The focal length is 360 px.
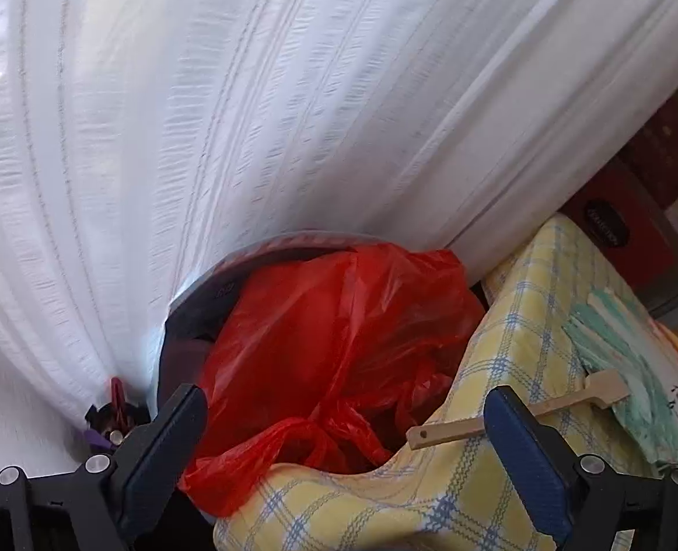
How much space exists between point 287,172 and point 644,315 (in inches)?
15.10

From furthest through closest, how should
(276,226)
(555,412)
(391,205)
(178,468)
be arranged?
(391,205) > (276,226) > (555,412) > (178,468)

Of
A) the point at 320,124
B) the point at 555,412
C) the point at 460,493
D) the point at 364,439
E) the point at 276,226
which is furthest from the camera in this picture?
the point at 276,226

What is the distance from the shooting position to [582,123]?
0.274 metres

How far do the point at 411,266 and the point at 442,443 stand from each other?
0.677 ft

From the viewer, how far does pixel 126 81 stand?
0.453 feet

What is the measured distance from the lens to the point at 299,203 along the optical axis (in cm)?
33.0

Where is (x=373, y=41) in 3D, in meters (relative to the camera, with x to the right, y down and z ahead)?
(0.023, -0.164, 0.213)

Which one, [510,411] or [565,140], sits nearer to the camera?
[510,411]

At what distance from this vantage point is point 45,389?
266 millimetres

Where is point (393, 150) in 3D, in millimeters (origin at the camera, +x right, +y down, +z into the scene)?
(51, -118, 323)

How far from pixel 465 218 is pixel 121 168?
34.2cm

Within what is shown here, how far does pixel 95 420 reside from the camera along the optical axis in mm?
338

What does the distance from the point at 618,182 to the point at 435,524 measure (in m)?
0.664

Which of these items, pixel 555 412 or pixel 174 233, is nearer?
pixel 555 412

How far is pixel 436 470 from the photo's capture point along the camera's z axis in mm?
132

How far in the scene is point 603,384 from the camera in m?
0.167

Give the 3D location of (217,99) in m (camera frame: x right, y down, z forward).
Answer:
(-0.072, -0.104, 0.186)

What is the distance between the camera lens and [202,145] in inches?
8.16

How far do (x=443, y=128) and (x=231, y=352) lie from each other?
0.267m

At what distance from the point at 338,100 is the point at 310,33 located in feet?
0.253

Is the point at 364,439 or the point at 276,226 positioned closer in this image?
the point at 364,439

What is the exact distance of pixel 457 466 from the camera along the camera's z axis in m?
0.127
